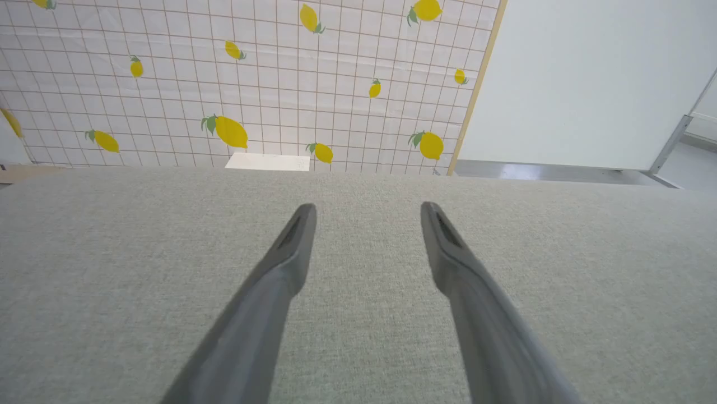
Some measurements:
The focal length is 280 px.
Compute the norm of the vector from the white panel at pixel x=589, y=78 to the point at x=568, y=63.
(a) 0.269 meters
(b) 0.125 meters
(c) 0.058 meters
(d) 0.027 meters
b

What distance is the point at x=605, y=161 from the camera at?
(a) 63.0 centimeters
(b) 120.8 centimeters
b

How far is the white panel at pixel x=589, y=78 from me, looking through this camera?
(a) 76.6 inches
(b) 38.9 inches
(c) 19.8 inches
b

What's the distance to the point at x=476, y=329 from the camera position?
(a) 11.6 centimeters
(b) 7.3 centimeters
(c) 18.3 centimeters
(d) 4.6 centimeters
b

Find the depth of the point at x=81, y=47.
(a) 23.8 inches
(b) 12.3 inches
a

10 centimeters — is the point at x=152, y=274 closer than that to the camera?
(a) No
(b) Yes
a

